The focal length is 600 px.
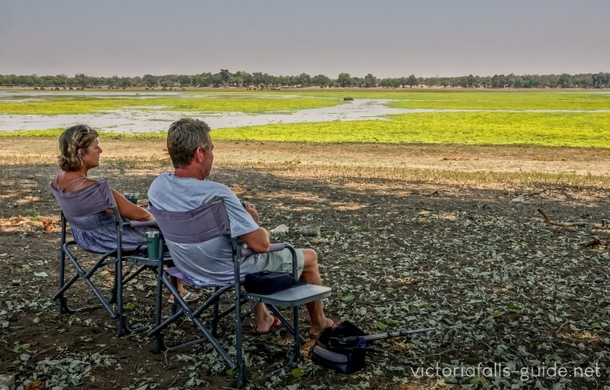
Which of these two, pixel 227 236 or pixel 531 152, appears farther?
pixel 531 152

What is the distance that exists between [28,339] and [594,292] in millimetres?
5858

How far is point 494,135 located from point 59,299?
1263 inches

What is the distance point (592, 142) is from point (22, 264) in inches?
1147

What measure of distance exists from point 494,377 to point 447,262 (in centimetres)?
342

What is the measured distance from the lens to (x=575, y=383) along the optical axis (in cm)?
453

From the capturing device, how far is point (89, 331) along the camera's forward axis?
17.8 ft

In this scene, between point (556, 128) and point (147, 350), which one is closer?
point (147, 350)

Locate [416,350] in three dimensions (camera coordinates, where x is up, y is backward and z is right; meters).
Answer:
(-1.32, -5.05, 0.95)

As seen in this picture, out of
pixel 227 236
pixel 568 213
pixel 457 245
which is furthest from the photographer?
pixel 568 213

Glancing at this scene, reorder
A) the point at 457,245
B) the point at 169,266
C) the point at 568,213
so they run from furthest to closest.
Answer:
the point at 568,213, the point at 457,245, the point at 169,266

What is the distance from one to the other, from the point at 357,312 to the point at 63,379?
112 inches

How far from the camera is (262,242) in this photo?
14.4ft

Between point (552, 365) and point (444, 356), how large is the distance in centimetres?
85

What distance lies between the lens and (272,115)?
183 ft

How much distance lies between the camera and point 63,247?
5754mm

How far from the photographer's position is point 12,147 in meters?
24.9

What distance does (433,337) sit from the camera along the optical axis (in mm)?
5340

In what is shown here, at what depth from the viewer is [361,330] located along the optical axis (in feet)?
16.7

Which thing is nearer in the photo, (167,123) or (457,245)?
(457,245)

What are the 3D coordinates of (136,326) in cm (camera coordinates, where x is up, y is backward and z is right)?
(-123, -560, -159)

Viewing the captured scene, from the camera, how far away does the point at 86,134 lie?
531 cm

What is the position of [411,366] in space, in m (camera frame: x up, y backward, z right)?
(-1.37, -4.76, 0.85)
